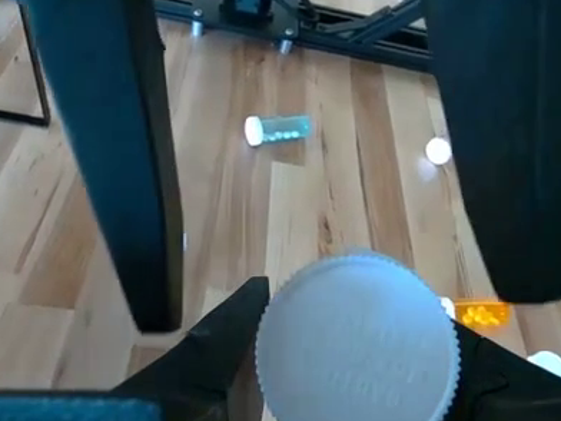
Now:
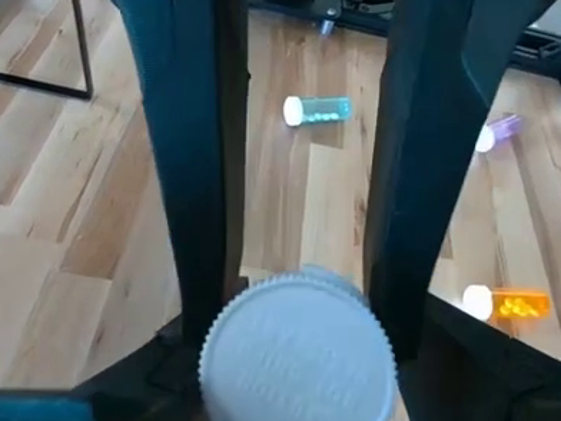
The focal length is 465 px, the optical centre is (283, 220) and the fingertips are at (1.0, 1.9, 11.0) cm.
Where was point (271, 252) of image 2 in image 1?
[235, 273]
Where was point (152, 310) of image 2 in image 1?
[113, 338]
